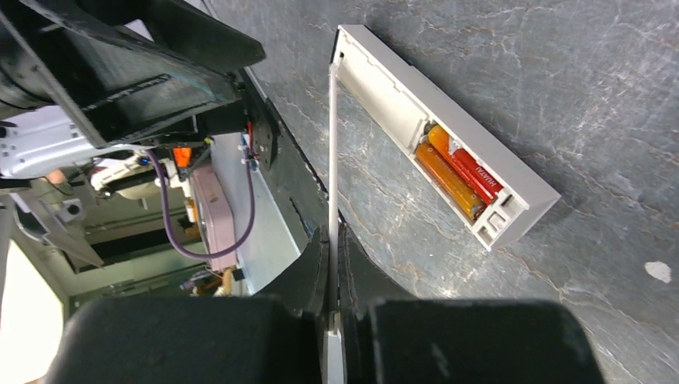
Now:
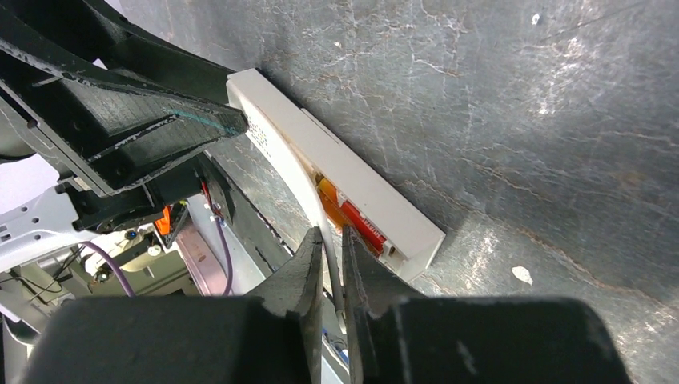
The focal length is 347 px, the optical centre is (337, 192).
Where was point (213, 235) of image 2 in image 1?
[234, 179]
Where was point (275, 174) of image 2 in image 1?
[351, 125]
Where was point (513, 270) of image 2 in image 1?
[647, 264]
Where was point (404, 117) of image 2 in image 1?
[569, 85]
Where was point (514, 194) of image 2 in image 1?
out of view
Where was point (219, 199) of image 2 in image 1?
[263, 142]
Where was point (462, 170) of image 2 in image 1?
[625, 151]
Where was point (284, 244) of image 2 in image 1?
[329, 200]
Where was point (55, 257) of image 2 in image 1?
[74, 161]
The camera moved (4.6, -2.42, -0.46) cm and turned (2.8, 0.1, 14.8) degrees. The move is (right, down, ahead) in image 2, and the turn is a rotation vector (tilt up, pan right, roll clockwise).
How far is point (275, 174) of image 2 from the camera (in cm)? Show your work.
Same point in image 1: (351, 125)
Lens distortion: small
Without the rotation = (351, 125) rotated by (-2.8, -0.1, -14.8) degrees = (335, 141)
Parallax in x = 335 − 275 = 60 px
Pixels from centre = 335 − 337 = -2 px
Depth = (focal length × move right − pixels from centre × move ahead) ÷ parallax = (347 × 4.6 − (-2) × (-0.46)) ÷ 60 = (1596.2 − 0.92) ÷ 60 = 1595.28 ÷ 60 = 26.6 cm
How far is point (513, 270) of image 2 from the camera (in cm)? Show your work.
Same point in image 1: (647, 264)
Lens distortion: small
Without the rotation = (647, 264) rotated by (-2.8, -0.1, -14.8) degrees = (658, 199)
Parallax in x = 658 − 513 = 145 px
Pixels from centre = 658 − 337 = 321 px
Depth = (focal length × move right − pixels from centre × move ahead) ÷ parallax = (347 × 4.6 − 321 × (-0.46)) ÷ 145 = (1596.2 − (-147.66)) ÷ 145 = 1743.86 ÷ 145 = 12.0 cm
